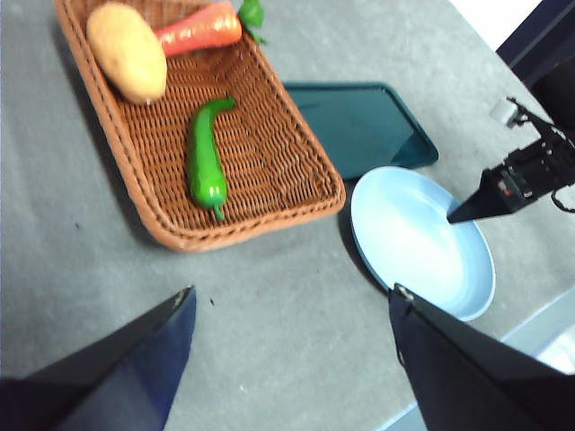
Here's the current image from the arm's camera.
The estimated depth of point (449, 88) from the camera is 30.2 in.
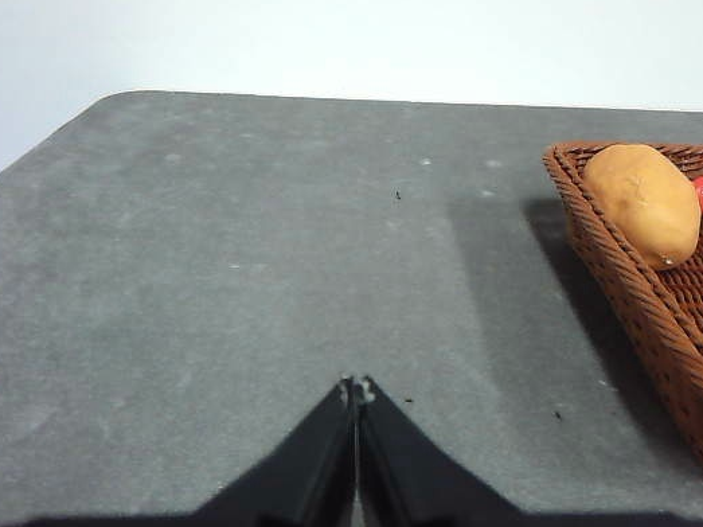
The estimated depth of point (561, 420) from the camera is 11.4 in.
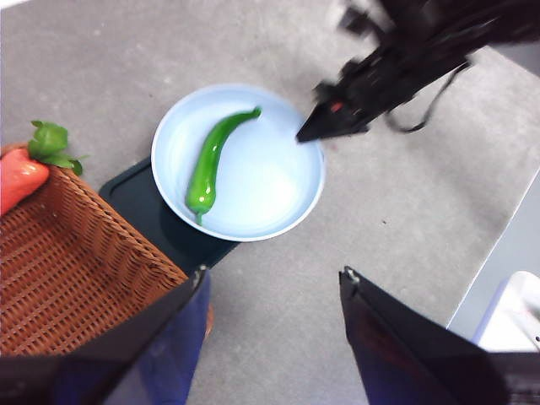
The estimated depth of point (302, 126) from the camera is 18.6 in.
